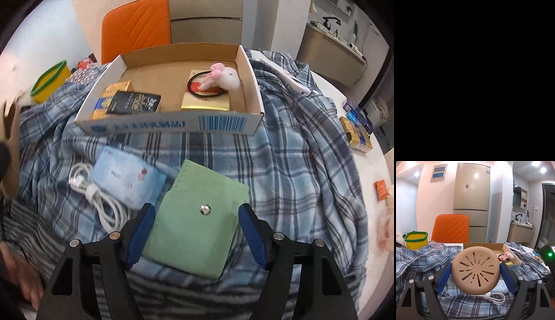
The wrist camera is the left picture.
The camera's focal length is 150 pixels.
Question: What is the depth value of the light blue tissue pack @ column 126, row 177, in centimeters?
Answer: 13.0

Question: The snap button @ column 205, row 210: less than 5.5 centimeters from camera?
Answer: no

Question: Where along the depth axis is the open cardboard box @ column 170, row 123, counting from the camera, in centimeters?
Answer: 15.8

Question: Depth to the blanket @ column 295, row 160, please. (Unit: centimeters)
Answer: 15.1

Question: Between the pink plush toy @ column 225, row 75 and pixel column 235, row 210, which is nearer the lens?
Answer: pixel column 235, row 210

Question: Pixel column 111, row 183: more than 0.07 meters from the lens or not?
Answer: yes

